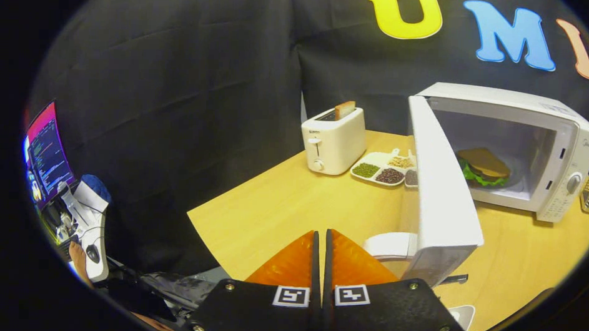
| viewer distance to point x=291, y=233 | 40.6cm |
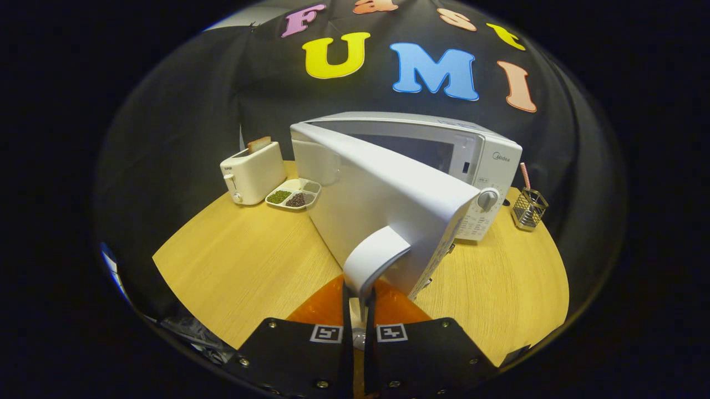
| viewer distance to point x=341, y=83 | 60.0cm |
